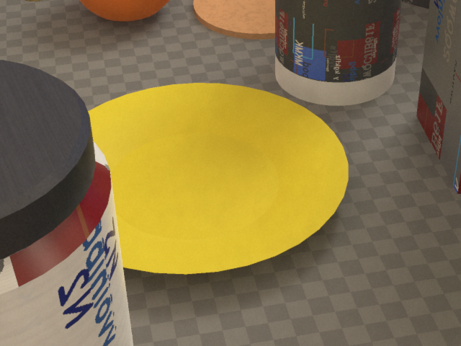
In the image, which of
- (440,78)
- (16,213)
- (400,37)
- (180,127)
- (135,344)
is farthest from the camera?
(400,37)

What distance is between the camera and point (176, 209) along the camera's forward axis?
1.417 ft

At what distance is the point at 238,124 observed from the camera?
18.88 inches

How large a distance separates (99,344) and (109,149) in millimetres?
230

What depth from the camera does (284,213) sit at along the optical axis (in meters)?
0.418

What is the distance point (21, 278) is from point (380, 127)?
30.8 cm

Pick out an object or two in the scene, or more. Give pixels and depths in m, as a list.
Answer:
- plate [215, 175]: 0.452 m

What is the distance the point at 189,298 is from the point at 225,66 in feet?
0.625

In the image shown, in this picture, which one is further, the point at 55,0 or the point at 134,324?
the point at 55,0

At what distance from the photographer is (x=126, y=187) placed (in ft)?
1.463

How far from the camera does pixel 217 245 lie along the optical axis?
0.402 meters

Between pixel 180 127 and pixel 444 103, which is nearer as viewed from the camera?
pixel 444 103

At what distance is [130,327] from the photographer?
0.887 feet

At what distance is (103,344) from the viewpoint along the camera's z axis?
0.245m

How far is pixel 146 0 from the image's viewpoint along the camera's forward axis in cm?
55.8

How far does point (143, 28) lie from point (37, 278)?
38.6 cm

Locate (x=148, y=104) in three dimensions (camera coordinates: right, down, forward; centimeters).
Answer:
(-4.3, -3.6, 48.8)

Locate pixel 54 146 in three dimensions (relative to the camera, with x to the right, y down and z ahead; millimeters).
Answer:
(-42, -6, 219)
